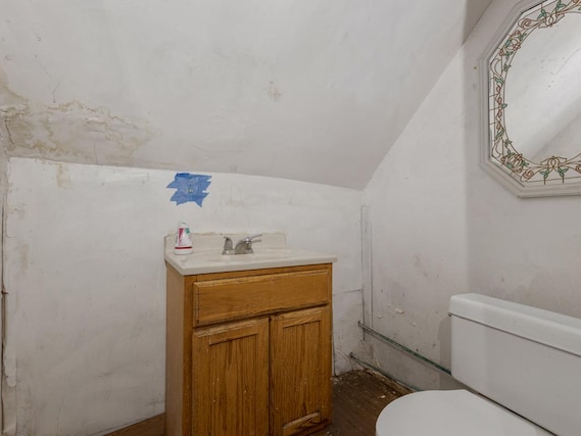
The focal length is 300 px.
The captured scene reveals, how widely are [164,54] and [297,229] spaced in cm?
108

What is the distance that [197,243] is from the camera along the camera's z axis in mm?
1482

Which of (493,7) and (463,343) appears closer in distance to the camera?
(463,343)

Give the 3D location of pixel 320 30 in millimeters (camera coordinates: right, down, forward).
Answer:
(120, -761, 1212)

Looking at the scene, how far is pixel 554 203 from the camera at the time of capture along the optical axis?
1096 millimetres

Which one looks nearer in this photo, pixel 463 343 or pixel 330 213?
pixel 463 343

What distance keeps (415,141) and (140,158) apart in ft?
4.62

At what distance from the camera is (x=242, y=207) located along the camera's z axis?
162cm

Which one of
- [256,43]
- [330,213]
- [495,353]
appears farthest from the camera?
[330,213]

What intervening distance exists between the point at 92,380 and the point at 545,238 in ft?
6.31

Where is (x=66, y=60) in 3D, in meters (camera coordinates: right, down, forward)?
(-0.76, -0.53, 1.02)

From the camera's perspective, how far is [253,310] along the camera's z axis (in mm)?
1119

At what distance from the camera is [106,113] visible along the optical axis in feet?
3.89

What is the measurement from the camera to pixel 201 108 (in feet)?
4.28

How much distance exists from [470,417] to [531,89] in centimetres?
120

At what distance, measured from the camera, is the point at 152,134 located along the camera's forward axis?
131cm

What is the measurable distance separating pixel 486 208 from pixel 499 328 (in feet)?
1.85

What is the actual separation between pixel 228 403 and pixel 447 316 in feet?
3.57

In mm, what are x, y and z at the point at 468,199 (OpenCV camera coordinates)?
(826, -86, 1384)

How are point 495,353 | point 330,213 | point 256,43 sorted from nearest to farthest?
point 495,353, point 256,43, point 330,213

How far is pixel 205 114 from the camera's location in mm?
1329

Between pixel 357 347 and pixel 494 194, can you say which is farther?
pixel 357 347

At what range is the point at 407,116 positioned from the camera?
1664 mm
